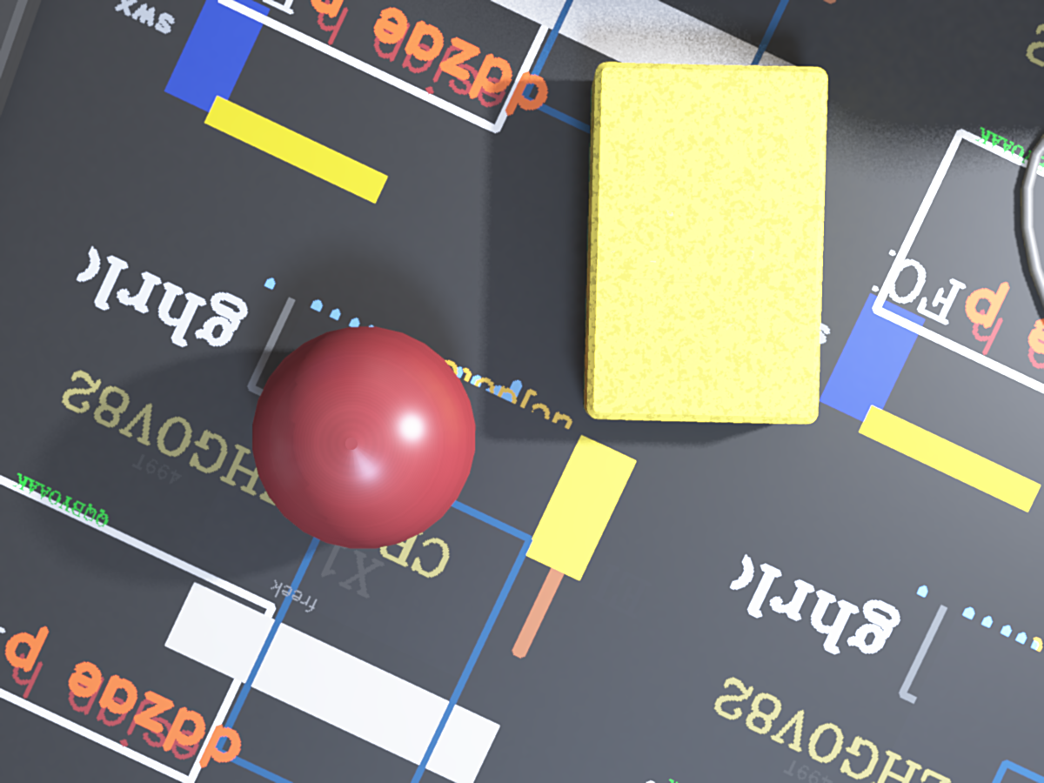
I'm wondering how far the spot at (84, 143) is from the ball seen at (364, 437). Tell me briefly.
roughly 149 mm

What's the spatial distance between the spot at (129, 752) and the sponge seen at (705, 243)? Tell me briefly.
roughly 247 mm

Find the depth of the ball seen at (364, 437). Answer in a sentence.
The depth is 393 mm.

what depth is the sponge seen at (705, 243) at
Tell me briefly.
428 mm from the camera.

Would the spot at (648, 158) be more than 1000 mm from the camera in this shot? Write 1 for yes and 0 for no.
0

